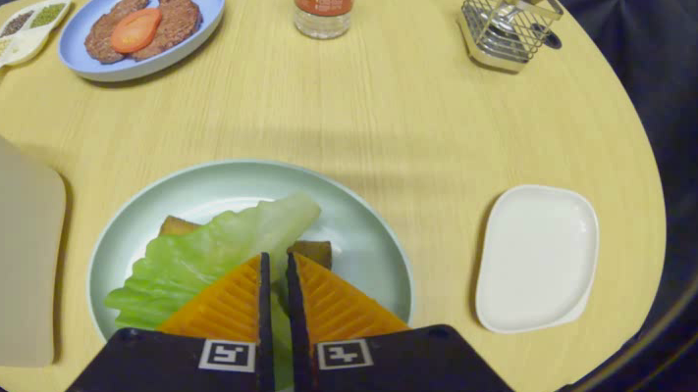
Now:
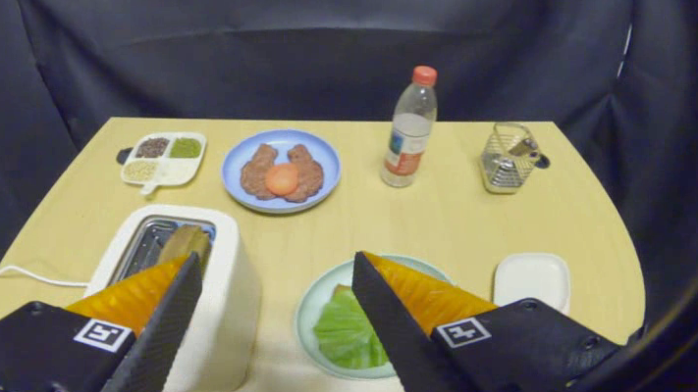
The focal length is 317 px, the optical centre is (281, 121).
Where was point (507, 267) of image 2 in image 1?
[508, 205]
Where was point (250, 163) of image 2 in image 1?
[106, 16]
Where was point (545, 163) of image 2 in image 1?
[555, 42]
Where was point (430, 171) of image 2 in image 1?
[376, 18]
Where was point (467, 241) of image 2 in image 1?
[439, 138]
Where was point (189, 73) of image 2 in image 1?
out of view
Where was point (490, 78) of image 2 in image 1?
out of view
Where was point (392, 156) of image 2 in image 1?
out of view
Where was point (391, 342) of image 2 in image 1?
on the gripper
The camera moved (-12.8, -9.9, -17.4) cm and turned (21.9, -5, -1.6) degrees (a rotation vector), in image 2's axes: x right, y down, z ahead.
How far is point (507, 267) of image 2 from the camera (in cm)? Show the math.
Same point in image 1: (508, 205)
Lens distortion: too large to triangulate
Depth by eye ≈ 31.4 cm
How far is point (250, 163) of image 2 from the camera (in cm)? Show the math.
Same point in image 1: (106, 16)
Lens distortion: too large to triangulate
Depth by eye ≈ 55.6 cm
